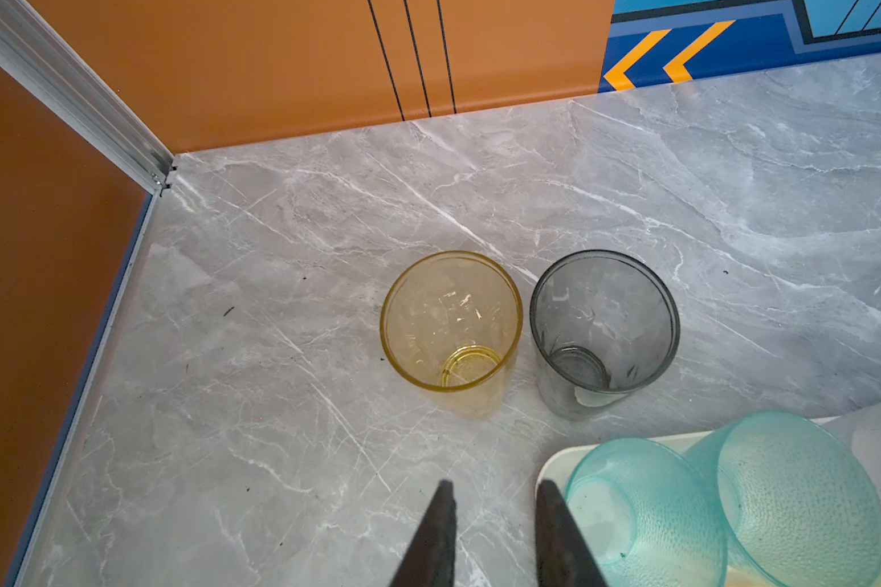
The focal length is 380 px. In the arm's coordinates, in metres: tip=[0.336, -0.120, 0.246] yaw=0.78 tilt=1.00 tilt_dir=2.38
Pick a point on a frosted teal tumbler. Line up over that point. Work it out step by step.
Frosted teal tumbler: at (792, 486)
Going straight down, the gripper lands at: (503, 520)
Error right in the image ~ 0.148 m
Error up in the image ~ 0.011 m
Image right, in the arm's axes = (cos(yaw), sin(yaw)) = (cos(0.78), sin(0.78)) = (0.711, 0.703)
Image up, in the arm's axes = (-sin(yaw), cos(yaw)) = (-0.703, 0.711)
Move = error right * image right + error up * image up = 0.148 * (0.711, 0.703) + 0.011 * (-0.703, 0.711) = (0.097, 0.112) m
Goal = tip + move = (0.336, -0.120) + (0.097, 0.112) = (0.433, -0.008) m
Distance to move = sqrt(0.097**2 + 0.112**2) = 0.148 m
Lined up already (within 0.02 m)? 0.148 >= 0.02, so no
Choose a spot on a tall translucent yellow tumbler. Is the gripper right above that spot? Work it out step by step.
Tall translucent yellow tumbler: at (428, 297)
Going straight down, the gripper lands at: (503, 520)
Error right in the image ~ -0.047 m
Error up in the image ~ 0.121 m
Image right, in the arm's axes = (cos(yaw), sin(yaw)) = (cos(0.78), sin(0.78)) = (0.711, 0.703)
Image up, in the arm's axes = (-sin(yaw), cos(yaw)) = (-0.703, 0.711)
Move = error right * image right + error up * image up = -0.047 * (0.711, 0.703) + 0.121 * (-0.703, 0.711) = (-0.118, 0.053) m
Goal = tip + move = (0.336, -0.120) + (-0.118, 0.053) = (0.218, -0.067) m
Distance to move = sqrt((-0.118)**2 + 0.053**2) = 0.129 m
Lined up (within 0.02 m)? 0.129 >= 0.02, so no
